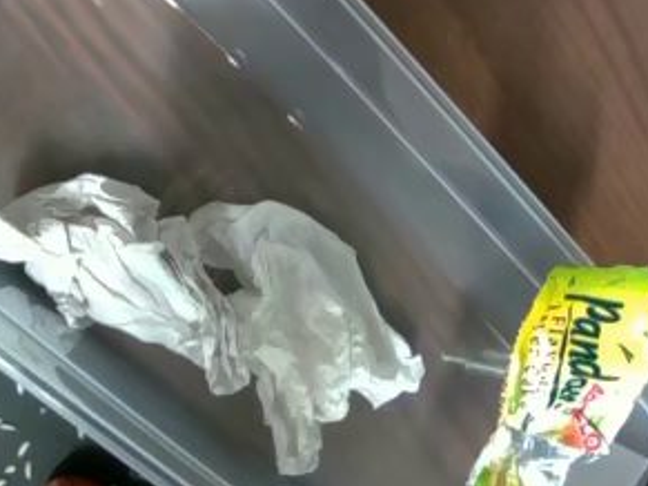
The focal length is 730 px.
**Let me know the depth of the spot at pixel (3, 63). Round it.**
25 centimeters.

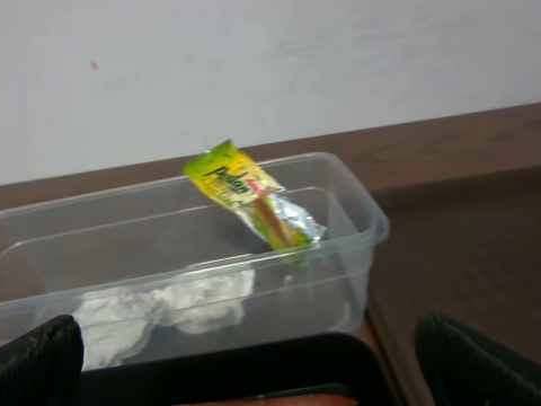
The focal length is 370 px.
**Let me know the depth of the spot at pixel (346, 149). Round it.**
56 centimeters.

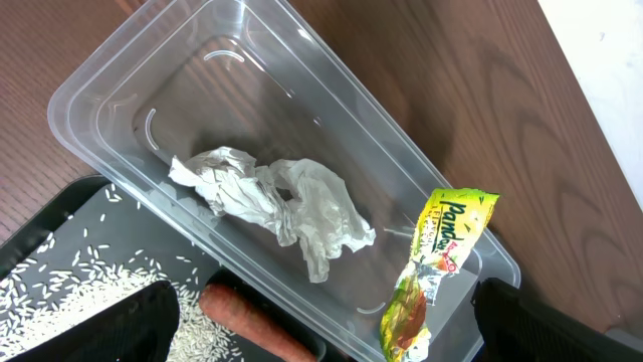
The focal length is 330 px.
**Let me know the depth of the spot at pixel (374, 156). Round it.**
31 centimeters.

